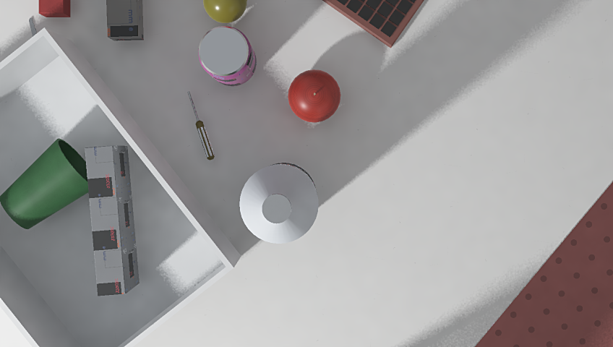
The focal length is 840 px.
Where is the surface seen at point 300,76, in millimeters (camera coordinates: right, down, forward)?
(-8, -128, 1114)

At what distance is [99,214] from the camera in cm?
107.6

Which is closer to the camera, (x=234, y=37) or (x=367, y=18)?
(x=234, y=37)

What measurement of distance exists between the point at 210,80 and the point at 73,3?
8.54 inches

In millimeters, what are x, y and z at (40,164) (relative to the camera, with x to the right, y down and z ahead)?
(-347, -12, 1094)

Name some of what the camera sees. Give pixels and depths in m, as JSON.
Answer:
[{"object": "screwdriver", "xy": [202, 134], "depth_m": 1.155}, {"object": "jar", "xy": [227, 56], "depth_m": 1.031}]

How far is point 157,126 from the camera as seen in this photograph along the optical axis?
1.17 meters

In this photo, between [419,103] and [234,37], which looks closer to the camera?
[234,37]

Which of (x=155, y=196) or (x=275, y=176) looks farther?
(x=155, y=196)

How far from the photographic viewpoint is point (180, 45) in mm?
1163

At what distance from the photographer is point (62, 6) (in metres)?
1.13

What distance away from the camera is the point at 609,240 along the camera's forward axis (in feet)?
6.16

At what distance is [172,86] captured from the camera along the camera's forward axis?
1164 millimetres

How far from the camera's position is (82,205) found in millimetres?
1165

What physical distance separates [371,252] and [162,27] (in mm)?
425

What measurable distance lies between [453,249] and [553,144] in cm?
20.1

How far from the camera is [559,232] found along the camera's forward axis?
1169mm

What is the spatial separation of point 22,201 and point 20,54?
0.19m
